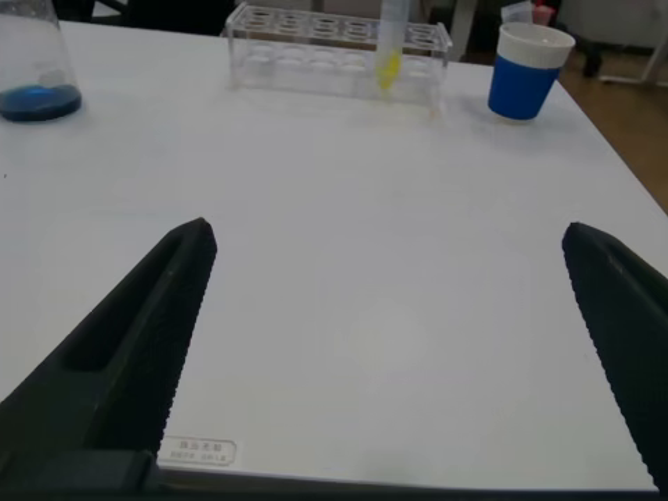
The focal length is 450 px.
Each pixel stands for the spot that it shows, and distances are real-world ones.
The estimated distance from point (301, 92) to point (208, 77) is 0.114 meters.
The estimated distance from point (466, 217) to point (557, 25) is 3.233 meters.
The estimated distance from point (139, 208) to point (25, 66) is 0.179 meters.
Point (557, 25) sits 2.910 meters from the camera.
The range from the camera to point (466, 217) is 0.370 meters.
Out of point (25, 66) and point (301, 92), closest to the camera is point (25, 66).
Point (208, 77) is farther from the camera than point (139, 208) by 0.187 meters.
